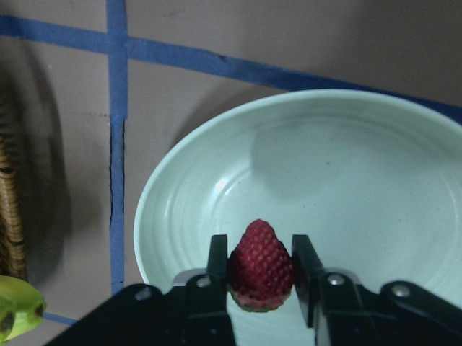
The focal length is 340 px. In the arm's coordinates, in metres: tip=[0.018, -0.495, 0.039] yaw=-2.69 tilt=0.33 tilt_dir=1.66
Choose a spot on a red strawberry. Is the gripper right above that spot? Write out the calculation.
Red strawberry: pixel (260, 275)
Going straight down, the gripper lands at: (261, 253)
Error right in the image ≈ 0.001 m
Error up in the image ≈ 0.009 m (measured parallel to the ground, though from here the point appears below the landing spot)
Image right, in the arm's axes = (cos(yaw), sin(yaw)) = (cos(-2.69), sin(-2.69)) = (-0.900, -0.436)
Image up, in the arm's axes = (-sin(yaw), cos(yaw)) = (0.436, -0.900)
Move = error right × image right + error up × image up = 0.001 × (-0.900, -0.436) + 0.009 × (0.436, -0.900) = (0.003, -0.009) m
Target = tip + move = (0.018, -0.495) + (0.003, -0.009) = (0.021, -0.504) m
Length of the move = √(0.003² + (-0.009)²) = 0.009 m
Lined up (within 0.02 m)? 0.009 < 0.02, so yes
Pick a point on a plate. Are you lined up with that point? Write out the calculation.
Plate: pixel (351, 169)
Going straight down, the gripper lands at: (261, 253)
Error right in the image ≈ 0.043 m
Error up in the image ≈ 0.028 m
Image right, in the arm's axes = (cos(yaw), sin(yaw)) = (cos(-2.69), sin(-2.69)) = (-0.900, -0.436)
Image up, in the arm's axes = (-sin(yaw), cos(yaw)) = (0.436, -0.900)
Move = error right × image right + error up × image up = 0.043 × (-0.900, -0.436) + 0.028 × (0.436, -0.900) = (-0.026, -0.044) m
Target = tip + move = (0.018, -0.495) + (-0.026, -0.044) = (-0.008, -0.539) m
Length of the move = √((-0.026)² + (-0.044)²) = 0.051 m
Lined up (within 0.02 m)? 0.051 ≥ 0.02, so no
